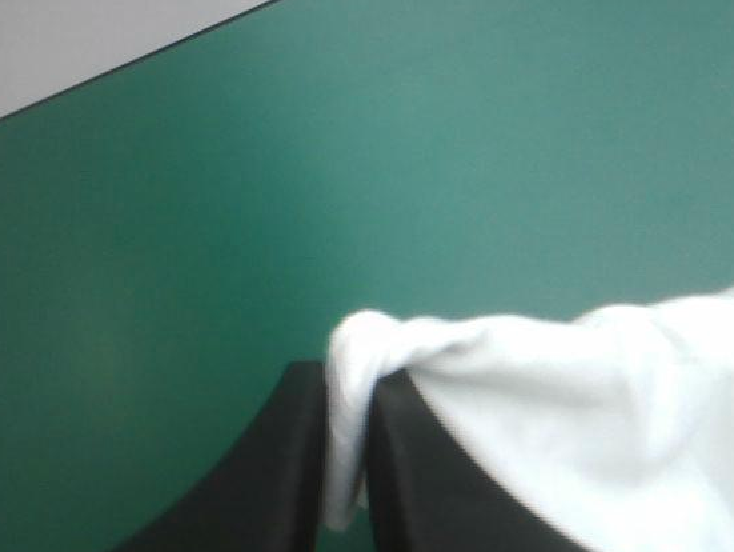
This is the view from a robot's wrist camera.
depth of the spot at (180, 520)	71 mm
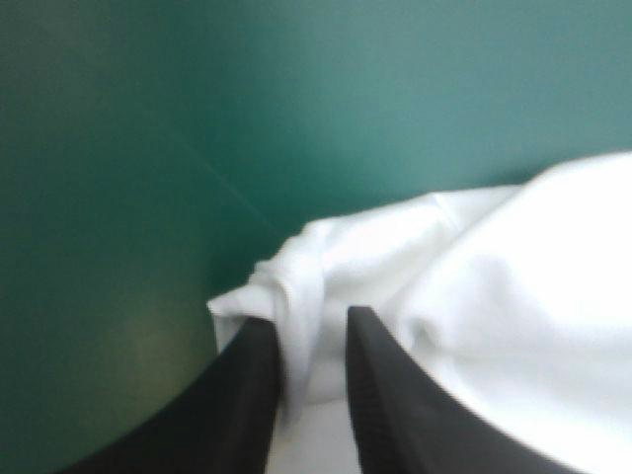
depth of the spot at (120, 361)	150 mm
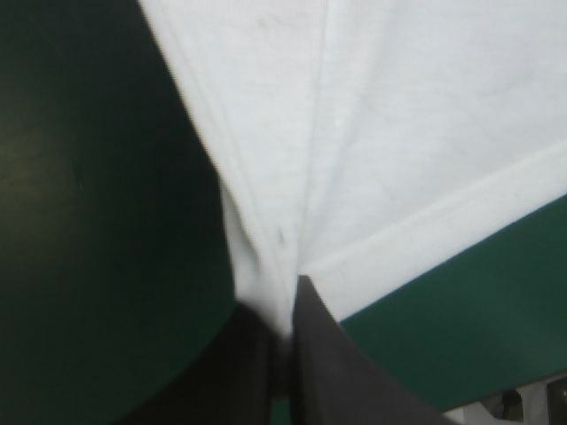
depth of the spot at (205, 250)	180 mm
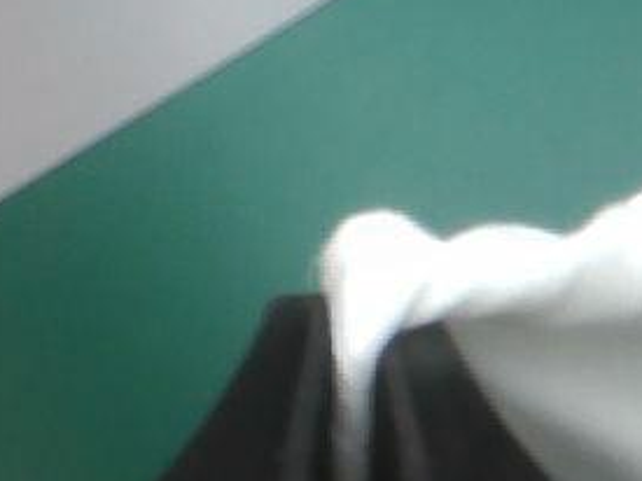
depth of the spot at (526, 134)	583 mm
